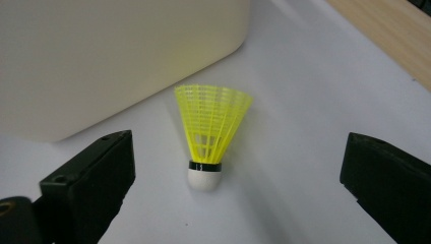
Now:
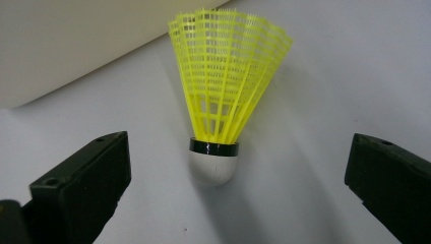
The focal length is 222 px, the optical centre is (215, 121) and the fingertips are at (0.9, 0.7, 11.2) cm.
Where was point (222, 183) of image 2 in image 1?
[212, 190]
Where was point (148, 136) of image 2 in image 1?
[157, 160]
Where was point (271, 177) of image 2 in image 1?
[245, 185]
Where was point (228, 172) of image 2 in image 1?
[215, 182]
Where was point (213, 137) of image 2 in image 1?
[205, 159]
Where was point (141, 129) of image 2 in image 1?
[152, 155]
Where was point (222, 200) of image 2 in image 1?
[213, 203]
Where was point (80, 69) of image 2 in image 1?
[109, 113]
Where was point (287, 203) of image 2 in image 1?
[257, 203]
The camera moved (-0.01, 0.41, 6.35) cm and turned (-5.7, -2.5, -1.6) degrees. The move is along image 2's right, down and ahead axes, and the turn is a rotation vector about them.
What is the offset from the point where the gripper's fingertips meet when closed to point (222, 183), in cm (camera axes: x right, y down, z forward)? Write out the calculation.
Same point in image 1: (212, 190)
Lens distortion: small
With the camera's turn undone = (212, 190) rotated by (5.7, 2.5, 1.6) degrees = (220, 166)
Disparity in y = 166 - 183 = -17 px
Pixels from centre = 166 - 121 = 45 px
Depth = (focal length * move down - pixels from centre * move ahead) / disparity = (222 * 0.41 - 45 * 6.35) / (-17) = (91.02 - 285.75) / (-17) = -194.73 / (-17) = 11.5 cm
Right of the camera = (x - centre x) * depth / focal length = (222 - 215) * 11.5 / 222 = 0.4 cm
Down from the camera = (y - centre y) * depth / focal length = (183 - 121) * 11.5 / 222 = 3.2 cm
From the fingertips = (right, down, depth) - fingertips = (0.4, 3.2, 11.5) - (0.9, 0.7, 11.2) = (-0.5, 2.5, 0.3) cm
If I closed now, would that point be between the fingertips? no
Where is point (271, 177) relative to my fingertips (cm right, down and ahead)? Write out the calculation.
Same point in image 1: (245, 185)
Lens distortion: small
With the camera's turn undone = (245, 185) rotated by (5.7, 2.5, 1.6) degrees = (253, 163)
Disparity in x = 253 - 271 = -18 px
Pixels from centre = 253 - 215 = 38 px
Depth = (focal length * move right - pixels from centre * move ahead) / disparity = (222 * (-0.01) - 38 * 6.35) / (-18) = (-2.22 - 241.3) / (-18) = -243.52 / (-18) = 13.5 cm
Right of the camera = (x - centre x) * depth / focal length = (271 - 215) * 13.5 / 222 = 3.4 cm
Down from the camera = (y - centre y) * depth / focal length = (177 - 121) * 13.5 / 222 = 3.4 cm
From the fingertips = (right, down, depth) - fingertips = (3.4, 3.4, 13.5) - (0.9, 0.7, 11.2) = (2.5, 2.7, 2.3) cm
If I closed now, would that point be between the fingertips? no
